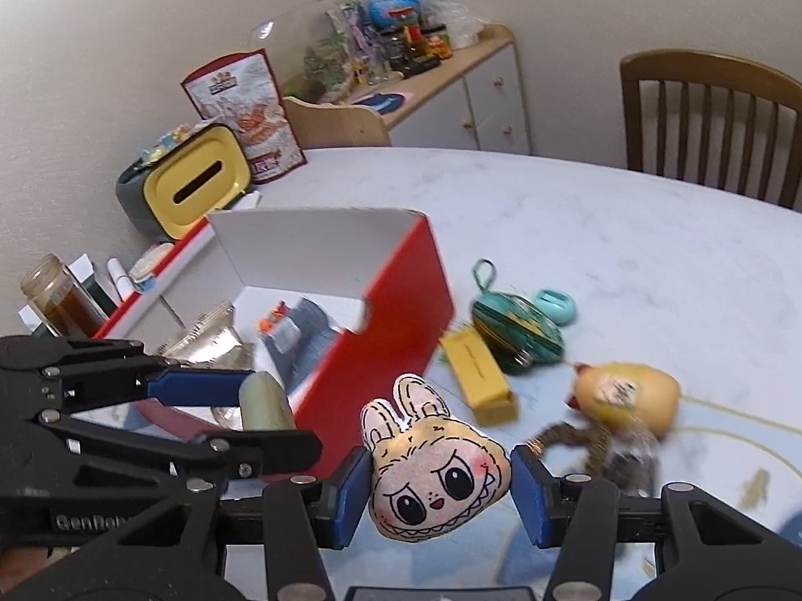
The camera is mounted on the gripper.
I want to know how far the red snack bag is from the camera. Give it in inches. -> ~24 in
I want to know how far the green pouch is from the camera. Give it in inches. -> ~13 in
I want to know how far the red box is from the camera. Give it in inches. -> ~20 in
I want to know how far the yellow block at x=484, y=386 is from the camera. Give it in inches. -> ~13 in
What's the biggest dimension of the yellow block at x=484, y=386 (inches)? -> ~3 in
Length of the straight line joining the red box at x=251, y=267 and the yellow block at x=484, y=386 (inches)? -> ~13 in
